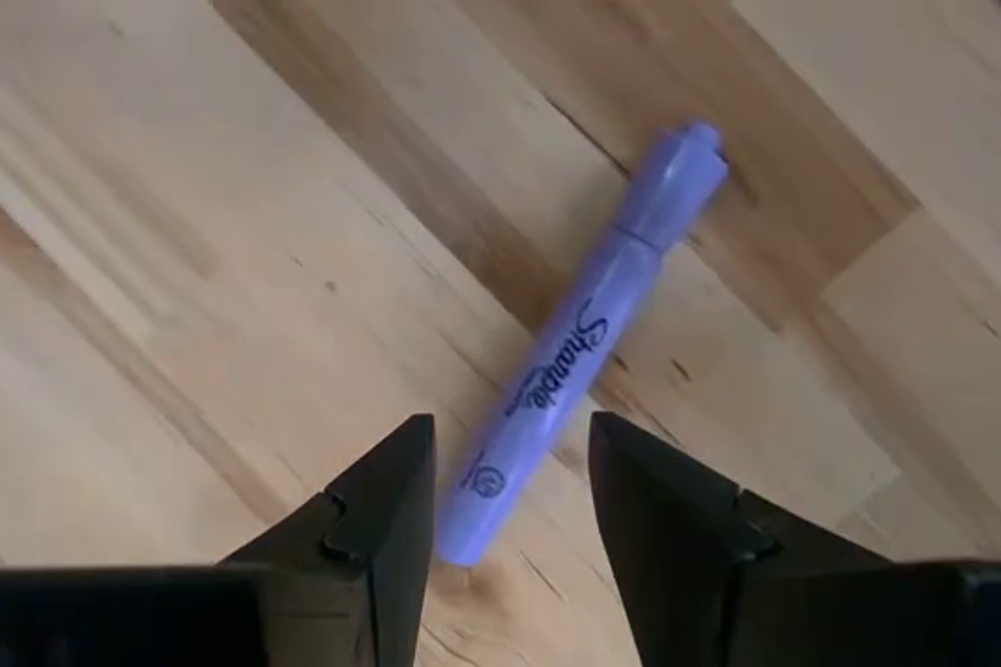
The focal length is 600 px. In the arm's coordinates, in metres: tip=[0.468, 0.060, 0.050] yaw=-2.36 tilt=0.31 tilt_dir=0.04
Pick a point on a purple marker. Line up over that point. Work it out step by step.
Purple marker: pixel (579, 352)
Going straight down, the gripper lands at: (541, 389)
Error right in the picture ≈ 0.008 m
Error up in the picture ≈ 0.009 m
Picture right, in the arm's axes = (cos(yaw), sin(yaw)) = (cos(-2.36), sin(-2.36)) = (-0.710, -0.704)
Picture up, in the arm's axes = (-sin(yaw), cos(yaw)) = (0.704, -0.710)
Move = error right · picture right + error up · picture up = 0.008 · (-0.710, -0.704) + 0.009 · (0.704, -0.710) = (0.001, -0.012) m
Target = tip + move = (0.468, 0.060) + (0.001, -0.012) = (0.469, 0.048) m
Length of the move = √(0.001² + (-0.012)²) = 0.012 m
Lined up before moving (within 0.02 m)? 0.012 < 0.02, so yes
